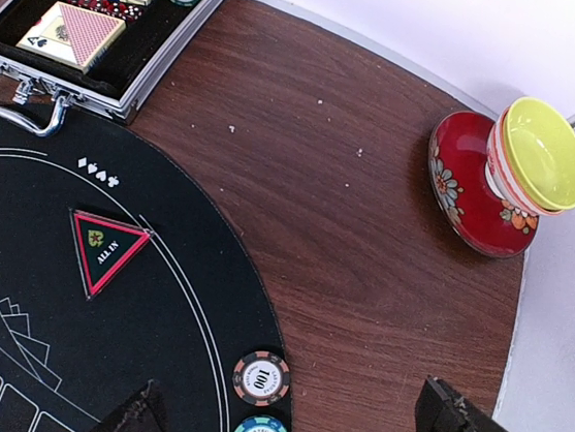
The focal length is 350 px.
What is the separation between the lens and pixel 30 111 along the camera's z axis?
240 millimetres

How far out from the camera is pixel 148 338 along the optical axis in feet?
0.724

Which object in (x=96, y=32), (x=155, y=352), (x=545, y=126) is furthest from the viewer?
(x=545, y=126)

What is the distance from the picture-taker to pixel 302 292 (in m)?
0.257

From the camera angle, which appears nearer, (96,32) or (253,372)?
(253,372)

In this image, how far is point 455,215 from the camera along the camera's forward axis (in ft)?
0.965

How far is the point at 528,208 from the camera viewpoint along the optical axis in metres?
0.262

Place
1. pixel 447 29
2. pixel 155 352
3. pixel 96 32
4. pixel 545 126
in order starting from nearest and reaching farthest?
pixel 155 352 < pixel 96 32 < pixel 545 126 < pixel 447 29

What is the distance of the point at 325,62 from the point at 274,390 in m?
0.294

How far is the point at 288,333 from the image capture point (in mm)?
246

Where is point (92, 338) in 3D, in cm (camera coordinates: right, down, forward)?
(-13.8, 8.6, 21.1)

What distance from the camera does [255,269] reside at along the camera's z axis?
0.826ft

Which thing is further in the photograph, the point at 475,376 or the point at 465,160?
the point at 465,160

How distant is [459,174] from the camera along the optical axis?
31.6cm

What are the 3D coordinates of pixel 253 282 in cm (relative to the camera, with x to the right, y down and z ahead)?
(-2.5, 4.8, 24.9)

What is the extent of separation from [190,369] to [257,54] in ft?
0.907

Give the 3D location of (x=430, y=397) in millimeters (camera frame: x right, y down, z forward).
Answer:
(42, 52, 86)

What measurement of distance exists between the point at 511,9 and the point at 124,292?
421 mm

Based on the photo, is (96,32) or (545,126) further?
(545,126)

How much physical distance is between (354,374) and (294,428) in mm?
62

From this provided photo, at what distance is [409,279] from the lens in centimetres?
28.0

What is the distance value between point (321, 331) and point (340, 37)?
0.291 metres

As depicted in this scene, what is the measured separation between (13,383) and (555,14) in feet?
1.848
